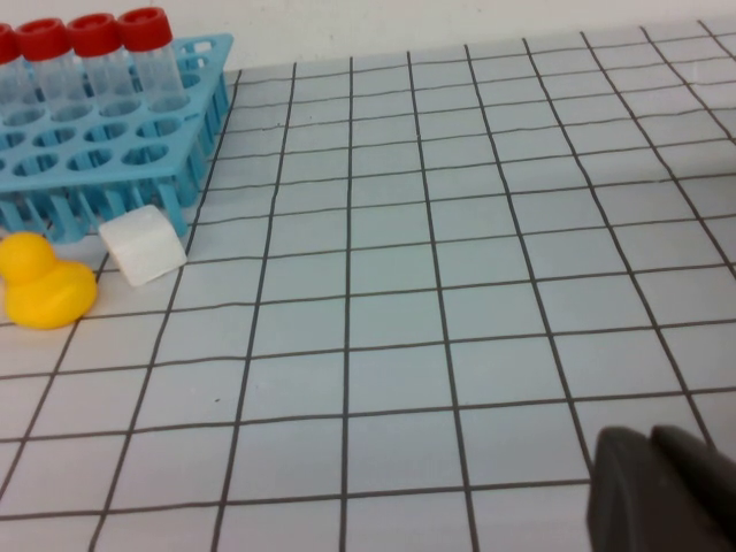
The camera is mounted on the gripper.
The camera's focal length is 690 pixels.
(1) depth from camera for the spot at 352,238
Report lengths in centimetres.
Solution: ~38.6 centimetres.
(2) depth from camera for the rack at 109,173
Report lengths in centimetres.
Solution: ~36.7 centimetres.
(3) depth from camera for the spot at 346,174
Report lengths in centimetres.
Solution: ~43.6 centimetres.
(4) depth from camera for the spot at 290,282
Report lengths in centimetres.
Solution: ~36.3 centimetres.
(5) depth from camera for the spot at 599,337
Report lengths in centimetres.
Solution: ~31.4 centimetres.
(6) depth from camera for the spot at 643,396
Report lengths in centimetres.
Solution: ~28.8 centimetres.
